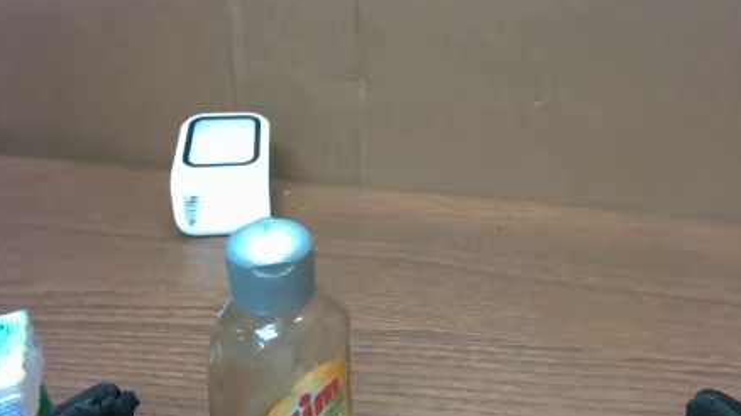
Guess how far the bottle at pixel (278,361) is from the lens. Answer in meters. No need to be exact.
about 0.20 m
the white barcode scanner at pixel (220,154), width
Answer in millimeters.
about 88 mm
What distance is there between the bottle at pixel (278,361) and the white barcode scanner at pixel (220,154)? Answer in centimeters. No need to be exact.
about 38 cm
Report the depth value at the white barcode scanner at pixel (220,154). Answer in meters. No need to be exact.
about 0.53 m
